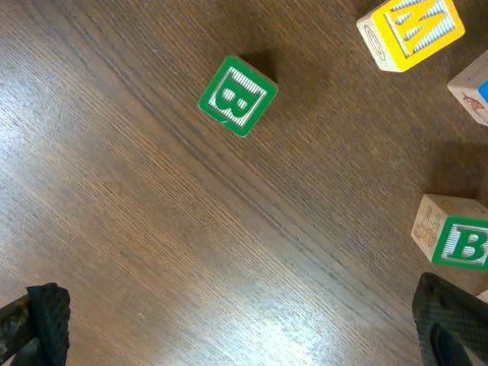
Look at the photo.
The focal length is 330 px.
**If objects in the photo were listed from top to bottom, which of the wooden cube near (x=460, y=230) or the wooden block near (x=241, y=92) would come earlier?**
the wooden block

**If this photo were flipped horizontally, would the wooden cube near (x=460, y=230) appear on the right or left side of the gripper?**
left

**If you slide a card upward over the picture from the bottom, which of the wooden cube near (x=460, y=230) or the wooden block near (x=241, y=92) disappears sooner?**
the wooden cube

